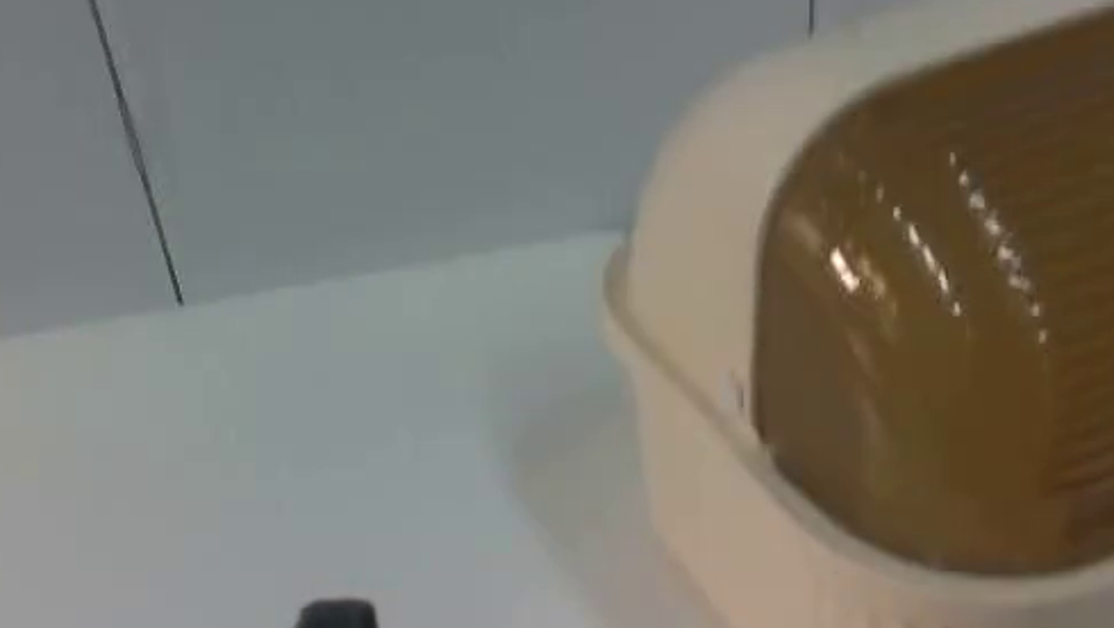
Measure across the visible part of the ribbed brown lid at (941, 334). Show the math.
Real span ≈ 16.1 cm
Edges: (941, 67), (941, 565)
Apparent span = 565 - 67 = 498 px
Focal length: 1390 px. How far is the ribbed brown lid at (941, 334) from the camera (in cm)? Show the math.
Distance from the camera = focal length × real span / apparent span = 1390 × 16.1 / 498 = 44.9 cm
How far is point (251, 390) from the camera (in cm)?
78.2
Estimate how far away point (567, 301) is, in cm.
81.4
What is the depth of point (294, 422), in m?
0.75
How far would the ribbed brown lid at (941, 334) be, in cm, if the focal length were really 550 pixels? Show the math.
Distance from the camera = focal length × real span / apparent span = 550 × 16.1 / 498 = 17.8 cm
